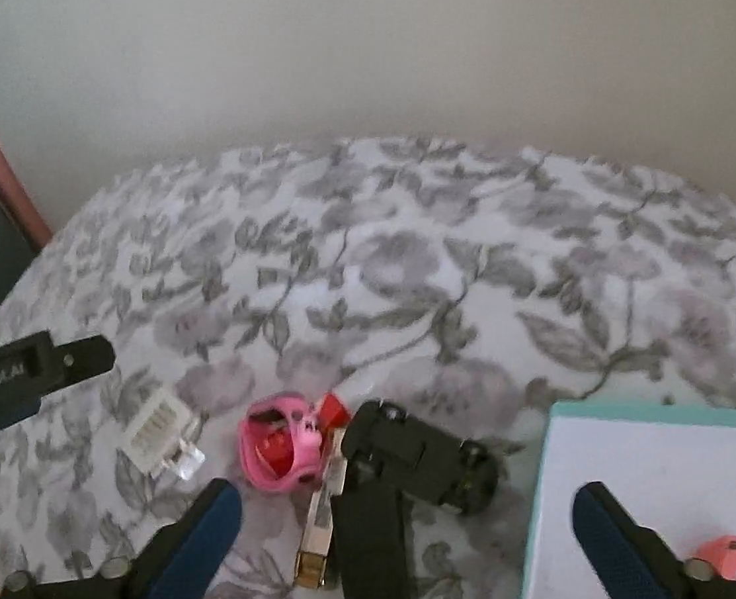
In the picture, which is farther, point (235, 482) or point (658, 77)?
point (658, 77)

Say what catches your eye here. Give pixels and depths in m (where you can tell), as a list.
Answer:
- teal-rimmed white box [721,421]: 0.139 m
- gold-tipped stick [321,520]: 0.167 m
- pink ring-shaped toy [284,444]

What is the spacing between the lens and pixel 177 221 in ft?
1.468

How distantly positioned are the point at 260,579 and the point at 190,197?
0.449 metres

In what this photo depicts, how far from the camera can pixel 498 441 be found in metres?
0.191

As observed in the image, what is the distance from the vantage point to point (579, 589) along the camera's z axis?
5.05 inches

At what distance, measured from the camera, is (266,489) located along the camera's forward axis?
0.605ft

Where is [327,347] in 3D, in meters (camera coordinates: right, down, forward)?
(-0.026, 0.031, 0.259)

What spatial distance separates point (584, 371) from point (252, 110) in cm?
52.8

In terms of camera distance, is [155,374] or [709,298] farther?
[155,374]

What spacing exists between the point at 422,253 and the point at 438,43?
10.36 inches

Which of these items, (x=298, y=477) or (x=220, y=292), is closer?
(x=298, y=477)

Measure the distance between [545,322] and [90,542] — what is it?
1.132ft

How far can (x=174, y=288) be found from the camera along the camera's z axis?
13.94 inches

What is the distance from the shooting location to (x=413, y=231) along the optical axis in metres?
0.311

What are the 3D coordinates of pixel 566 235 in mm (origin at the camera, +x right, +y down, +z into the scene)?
(145, -52, 276)

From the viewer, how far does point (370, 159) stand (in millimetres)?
412

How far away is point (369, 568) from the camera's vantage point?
132mm
